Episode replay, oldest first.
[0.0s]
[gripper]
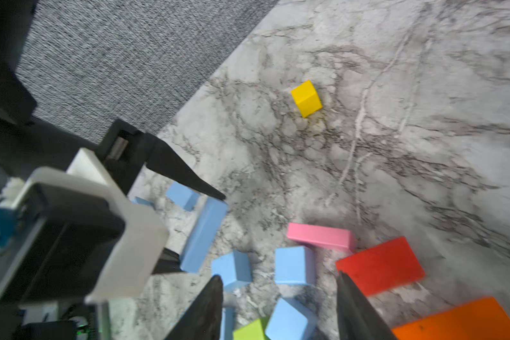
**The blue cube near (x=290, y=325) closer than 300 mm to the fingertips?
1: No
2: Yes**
2

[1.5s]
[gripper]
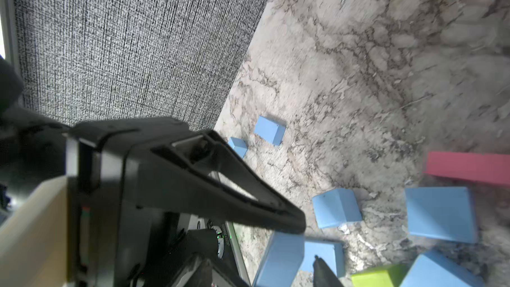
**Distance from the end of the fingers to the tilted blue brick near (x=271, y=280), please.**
9 mm

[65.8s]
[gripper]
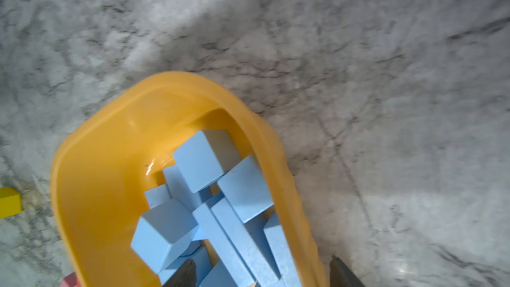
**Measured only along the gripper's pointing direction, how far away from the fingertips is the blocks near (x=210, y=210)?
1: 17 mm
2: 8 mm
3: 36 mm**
3

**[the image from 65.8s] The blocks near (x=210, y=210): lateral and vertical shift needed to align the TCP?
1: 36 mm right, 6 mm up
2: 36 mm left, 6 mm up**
2

